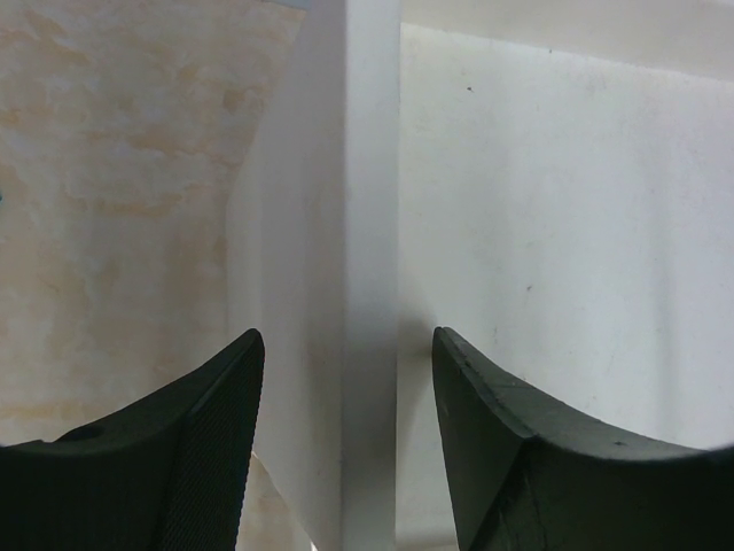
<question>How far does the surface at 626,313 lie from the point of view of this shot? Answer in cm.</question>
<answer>18.3 cm</answer>
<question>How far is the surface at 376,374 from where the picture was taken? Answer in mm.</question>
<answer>123 mm</answer>
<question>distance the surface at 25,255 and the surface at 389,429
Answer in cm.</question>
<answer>30.8 cm</answer>
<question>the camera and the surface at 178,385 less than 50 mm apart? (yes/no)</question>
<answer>no</answer>
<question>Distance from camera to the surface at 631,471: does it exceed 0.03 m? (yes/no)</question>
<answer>yes</answer>
